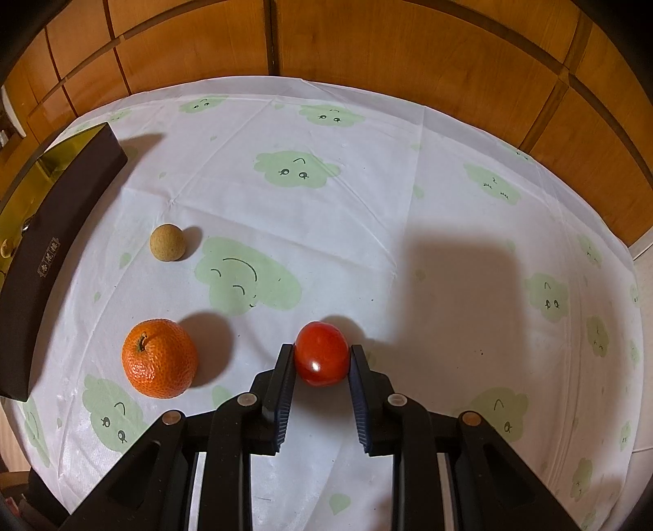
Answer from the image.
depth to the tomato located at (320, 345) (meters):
0.109
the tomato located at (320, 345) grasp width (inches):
1.0
